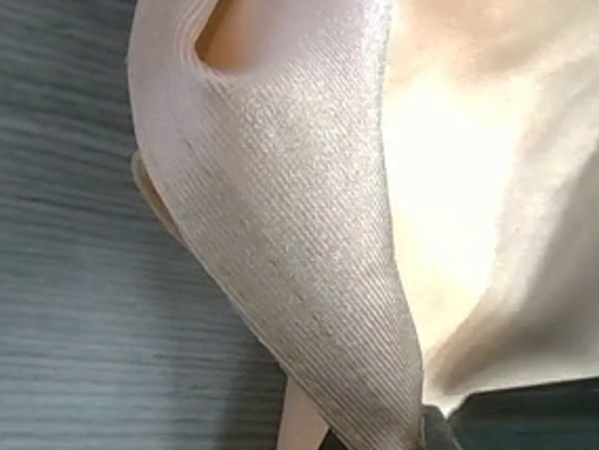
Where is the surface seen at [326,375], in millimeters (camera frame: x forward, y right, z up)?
(125, 4, -23)

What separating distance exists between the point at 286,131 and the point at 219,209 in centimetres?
1.4

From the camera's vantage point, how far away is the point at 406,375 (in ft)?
0.429

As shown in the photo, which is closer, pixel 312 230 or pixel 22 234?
pixel 312 230

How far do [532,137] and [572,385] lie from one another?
61 mm

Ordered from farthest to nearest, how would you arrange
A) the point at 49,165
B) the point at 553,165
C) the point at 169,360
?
the point at 553,165 > the point at 169,360 > the point at 49,165

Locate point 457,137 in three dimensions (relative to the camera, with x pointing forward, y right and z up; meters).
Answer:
(0.182, 0.035, 0.019)

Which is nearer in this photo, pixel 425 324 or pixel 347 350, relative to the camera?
pixel 347 350

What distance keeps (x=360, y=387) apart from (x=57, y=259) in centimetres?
6.3

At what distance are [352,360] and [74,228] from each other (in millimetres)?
59

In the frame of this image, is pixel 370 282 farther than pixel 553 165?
No

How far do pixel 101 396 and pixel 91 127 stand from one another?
0.185 feet

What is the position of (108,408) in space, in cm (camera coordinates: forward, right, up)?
(17.3, -3.9, -3.8)

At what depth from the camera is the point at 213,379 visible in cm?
18.3

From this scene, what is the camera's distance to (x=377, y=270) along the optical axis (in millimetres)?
128

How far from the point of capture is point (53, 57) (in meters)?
0.142

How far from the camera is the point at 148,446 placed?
18.2 cm

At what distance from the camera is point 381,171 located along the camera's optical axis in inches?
5.14

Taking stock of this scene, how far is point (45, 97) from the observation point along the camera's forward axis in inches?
5.65

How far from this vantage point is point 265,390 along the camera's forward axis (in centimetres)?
19.1

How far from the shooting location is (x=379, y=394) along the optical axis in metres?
0.126

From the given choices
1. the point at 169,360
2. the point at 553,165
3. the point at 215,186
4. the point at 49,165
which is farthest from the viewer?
the point at 553,165
